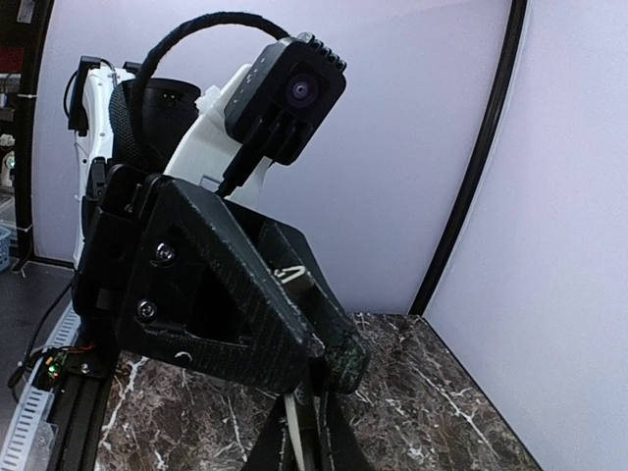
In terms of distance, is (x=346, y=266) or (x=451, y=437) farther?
(x=346, y=266)

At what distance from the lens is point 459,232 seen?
0.828 metres

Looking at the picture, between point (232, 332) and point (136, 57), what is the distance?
59.8cm

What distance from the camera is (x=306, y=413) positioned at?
77 millimetres

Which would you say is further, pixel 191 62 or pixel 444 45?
pixel 444 45

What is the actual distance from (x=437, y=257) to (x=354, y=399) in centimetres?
48.6

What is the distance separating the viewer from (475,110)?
0.725 m

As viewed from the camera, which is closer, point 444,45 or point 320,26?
point 320,26

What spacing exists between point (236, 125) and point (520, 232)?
0.714 meters

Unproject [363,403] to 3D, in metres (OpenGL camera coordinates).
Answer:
(0.101, -0.288, -0.524)

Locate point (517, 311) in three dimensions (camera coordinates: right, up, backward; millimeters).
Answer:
(453, -160, -607)

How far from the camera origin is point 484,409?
0.552 meters

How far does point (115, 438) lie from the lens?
334 mm

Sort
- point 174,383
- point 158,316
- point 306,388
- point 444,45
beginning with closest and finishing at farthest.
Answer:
point 306,388 → point 158,316 → point 174,383 → point 444,45

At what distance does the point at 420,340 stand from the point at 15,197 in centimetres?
97.3

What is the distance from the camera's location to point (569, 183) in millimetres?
521

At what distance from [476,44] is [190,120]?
2.536ft

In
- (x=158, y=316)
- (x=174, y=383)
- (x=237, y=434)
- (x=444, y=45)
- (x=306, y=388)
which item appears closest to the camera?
(x=306, y=388)

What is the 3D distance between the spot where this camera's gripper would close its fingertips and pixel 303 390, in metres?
0.020

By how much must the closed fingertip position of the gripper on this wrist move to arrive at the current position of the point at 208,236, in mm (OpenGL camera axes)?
(-28, 52, -1)

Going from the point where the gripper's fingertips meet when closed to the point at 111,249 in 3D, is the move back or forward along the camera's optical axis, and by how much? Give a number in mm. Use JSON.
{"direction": "forward", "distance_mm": 21}

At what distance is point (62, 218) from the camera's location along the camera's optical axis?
0.589 meters

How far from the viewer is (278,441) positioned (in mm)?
67

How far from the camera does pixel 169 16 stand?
490 mm

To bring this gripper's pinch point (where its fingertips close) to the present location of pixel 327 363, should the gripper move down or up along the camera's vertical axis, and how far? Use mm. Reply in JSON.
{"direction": "up", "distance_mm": 18}

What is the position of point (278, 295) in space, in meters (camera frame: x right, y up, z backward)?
(-0.007, -0.015, -0.085)
